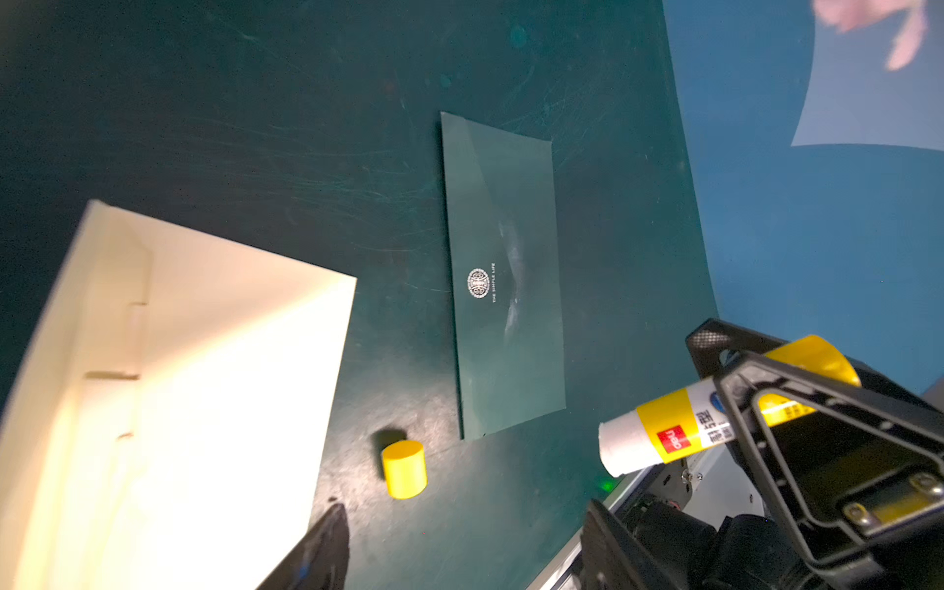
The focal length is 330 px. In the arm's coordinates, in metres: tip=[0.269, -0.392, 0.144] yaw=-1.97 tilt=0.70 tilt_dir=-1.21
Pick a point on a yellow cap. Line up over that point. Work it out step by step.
Yellow cap: pixel (404, 459)
Where the gripper would land: (357, 399)
Gap right in the picture ≈ 0.023 m
Gap up in the picture ≈ -0.034 m
Picture right, in the arm's axes = (cos(yaw), sin(yaw)) = (cos(-1.97), sin(-1.97)) = (-0.389, -0.921)
Picture up, in the arm's axes = (-sin(yaw), cos(yaw)) = (0.921, -0.389)
Move = gap right × picture right + gap up × picture up = 0.023 × (-0.389, -0.921) + (-0.034) × (0.921, -0.389) = (-0.040, -0.008) m
Target = tip + move = (0.269, -0.392) + (-0.040, -0.008) = (0.229, -0.400) m
Distance to move = √((-0.040)² + (-0.008)²) = 0.041 m
Lined up already (within 0.02 m)? 0.041 ≥ 0.02, so no
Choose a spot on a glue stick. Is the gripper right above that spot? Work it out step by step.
Glue stick: pixel (680, 425)
Where the gripper would land: (357, 399)
Gap right in the picture ≈ 0.111 m
Gap up in the picture ≈ 0.002 m
Picture right, in the arm's axes = (cos(yaw), sin(yaw)) = (cos(-1.97), sin(-1.97)) = (-0.389, -0.921)
Picture up, in the arm's axes = (-sin(yaw), cos(yaw)) = (0.921, -0.389)
Move = gap right × picture right + gap up × picture up = 0.111 × (-0.389, -0.921) + 0.002 × (0.921, -0.389) = (-0.041, -0.103) m
Target = tip + move = (0.269, -0.392) + (-0.041, -0.103) = (0.228, -0.495) m
Distance to move = √((-0.041)² + (-0.103)²) = 0.111 m
Lined up (within 0.02 m)? 0.111 ≥ 0.02, so no
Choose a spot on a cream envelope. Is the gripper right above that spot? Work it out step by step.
Cream envelope: pixel (165, 427)
Where the gripper would land: (357, 399)
Gap right in the picture ≈ -0.092 m
Gap up in the picture ≈ -0.001 m
Picture right, in the arm's axes = (cos(yaw), sin(yaw)) = (cos(-1.97), sin(-1.97)) = (-0.389, -0.921)
Picture up, in the arm's axes = (-sin(yaw), cos(yaw)) = (0.921, -0.389)
Move = gap right × picture right + gap up × picture up = -0.092 × (-0.389, -0.921) + (-0.001) × (0.921, -0.389) = (0.035, 0.085) m
Target = tip + move = (0.269, -0.392) + (0.035, 0.085) = (0.304, -0.307) m
Distance to move = √(0.035² + 0.085²) = 0.092 m
Lined up (within 0.02 m)? 0.092 ≥ 0.02, so no
